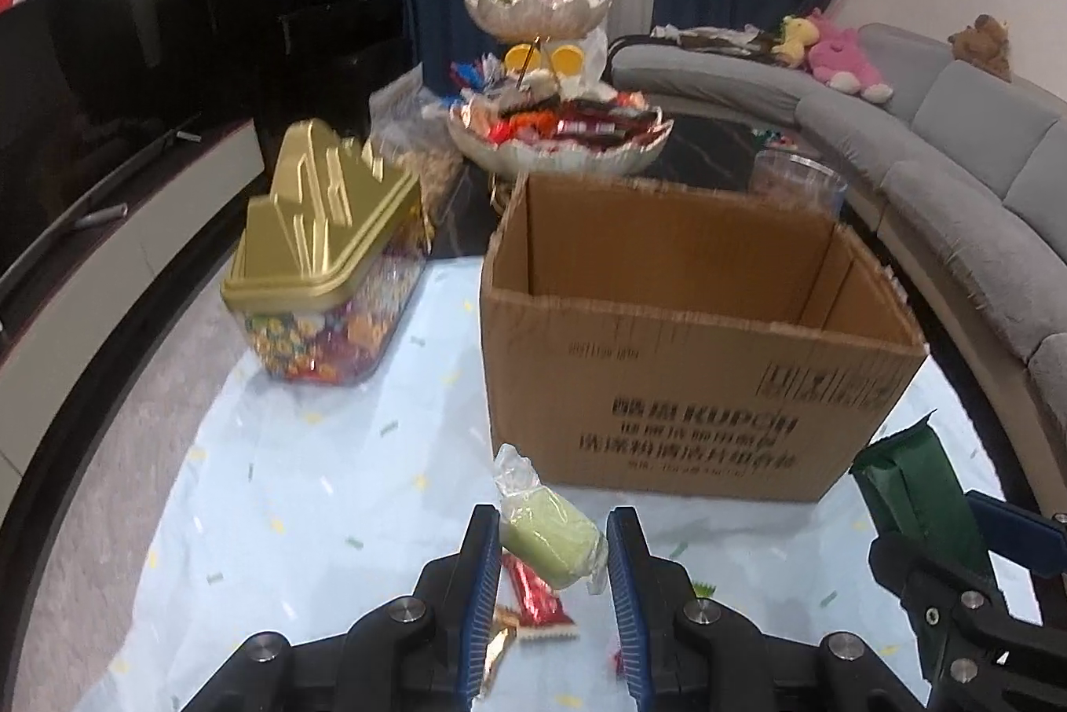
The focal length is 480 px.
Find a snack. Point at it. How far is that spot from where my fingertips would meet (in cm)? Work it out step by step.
Where the fingertips would meet: pixel (552, 524), depth ~ 13.1 cm
Snack: pixel (548, 532), depth ~ 11.0 cm
Forward = object depth - fingertip depth = 11.0 - 13.1 = -2.1 cm
Right of the fingertips ~ -0.1 cm
Down from the fingertips ~ -0.3 cm
Straight-line distance = sqrt(forward**2 + right**2 + down**2) = sqrt((-2.1)**2 + (-0.1)**2 + (-0.3)**2) = 2.1 cm
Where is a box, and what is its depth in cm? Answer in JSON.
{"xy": [683, 341], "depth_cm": 20.8}
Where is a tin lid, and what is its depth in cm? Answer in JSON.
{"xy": [334, 206], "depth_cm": 32.2}
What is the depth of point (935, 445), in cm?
13.3
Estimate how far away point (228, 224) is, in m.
1.256
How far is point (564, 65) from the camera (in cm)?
101.8
